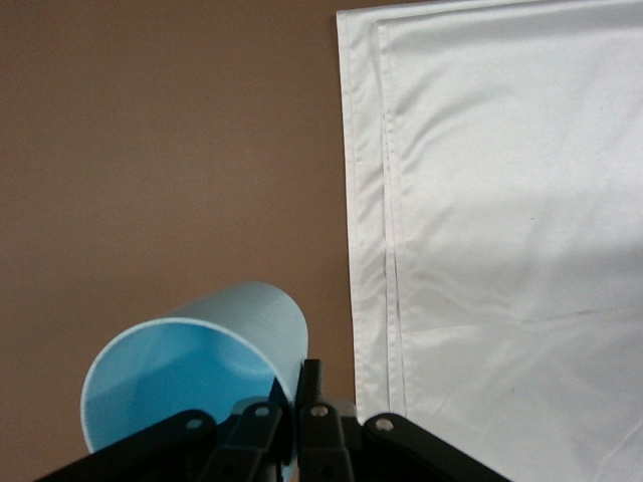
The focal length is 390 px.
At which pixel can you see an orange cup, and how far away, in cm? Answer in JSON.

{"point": null, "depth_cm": null}

At which pixel can you see the cup, and how far away, in cm? Answer in JSON.

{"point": [196, 376], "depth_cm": 19.8}

